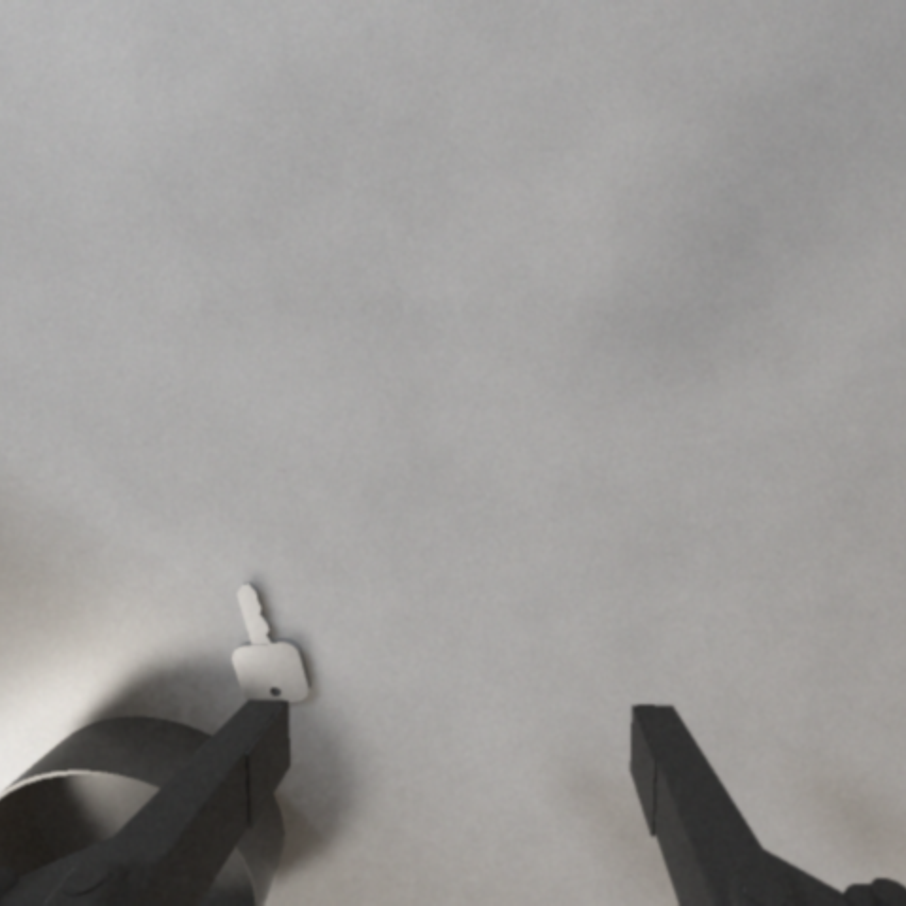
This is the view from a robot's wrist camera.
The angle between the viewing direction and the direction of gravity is 17°.
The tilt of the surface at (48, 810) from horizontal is 0°.
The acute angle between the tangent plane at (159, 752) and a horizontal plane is 86°.
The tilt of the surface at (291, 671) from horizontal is 1°.
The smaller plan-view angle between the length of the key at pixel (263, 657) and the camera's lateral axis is 81°.
